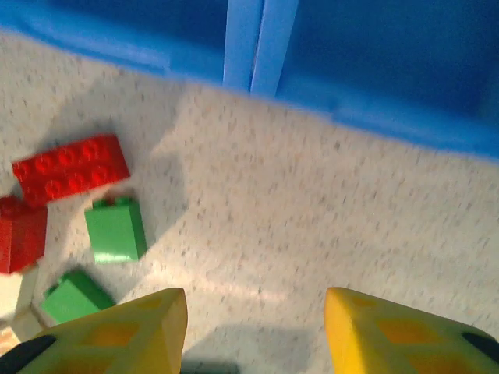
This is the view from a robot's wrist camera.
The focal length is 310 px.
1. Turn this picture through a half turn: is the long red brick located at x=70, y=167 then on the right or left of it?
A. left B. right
B. right
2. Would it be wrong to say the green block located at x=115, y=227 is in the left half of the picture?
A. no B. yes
A. no
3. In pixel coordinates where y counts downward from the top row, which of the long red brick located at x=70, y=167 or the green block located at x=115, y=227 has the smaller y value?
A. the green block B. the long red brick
B. the long red brick
